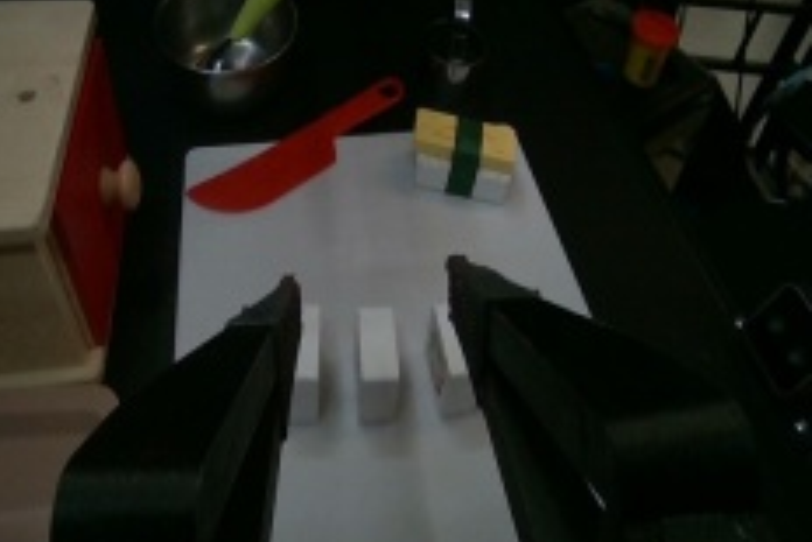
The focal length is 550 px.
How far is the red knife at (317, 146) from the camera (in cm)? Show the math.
Real size ≈ 18.2 cm
Endpoints: (208, 207), (400, 100)
Apparent size = √((400 - 208)² + (207 - 100)²) = 220 px
Distance from the camera = focal length · real size / apparent size = 550 · 18.2 / 220 = 45.5 cm
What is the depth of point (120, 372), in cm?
32.7
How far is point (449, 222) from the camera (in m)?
0.414
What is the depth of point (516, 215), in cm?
42.4
